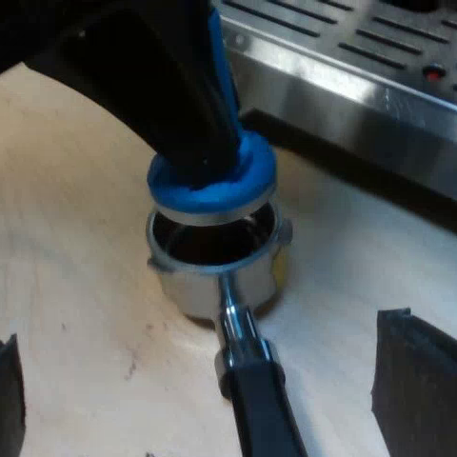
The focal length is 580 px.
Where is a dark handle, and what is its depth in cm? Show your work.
Position in the image: (268, 433)
Opposite edges: (236, 422), (289, 407)
Size in the image = √((289 − 236)² + (422 − 407)²) = 55 px
Physical size ≈ 2.0 cm
Depth = focal length × physical size / size in the image = 580 × 2.0 / 55 = 21.1 cm
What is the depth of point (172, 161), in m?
0.203
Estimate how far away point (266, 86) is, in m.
0.306
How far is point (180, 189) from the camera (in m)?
0.214
